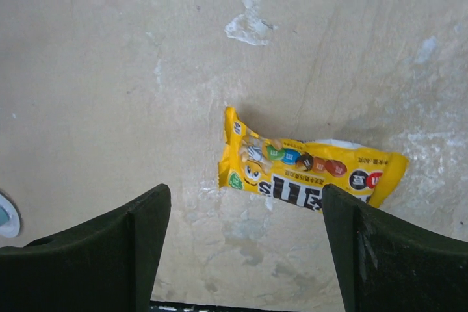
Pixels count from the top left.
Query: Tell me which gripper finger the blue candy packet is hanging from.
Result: The candy packet is not blue and isn't hanging from a finger; it is yellow and lying on the surface below.
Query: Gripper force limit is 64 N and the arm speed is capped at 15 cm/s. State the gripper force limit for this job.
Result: The gripper force limit is 64 N.
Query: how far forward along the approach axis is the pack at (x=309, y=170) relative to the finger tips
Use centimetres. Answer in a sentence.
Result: Along the tool axis, the pack at (x=309, y=170) sits beyond the tool tip by 2.7 cm.
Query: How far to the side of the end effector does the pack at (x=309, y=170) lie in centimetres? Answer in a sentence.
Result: Compared with the fingertips, the pack at (x=309, y=170) sits off to the side by 4.1 cm right.
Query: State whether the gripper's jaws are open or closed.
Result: Open
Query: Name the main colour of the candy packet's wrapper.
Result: Yellow
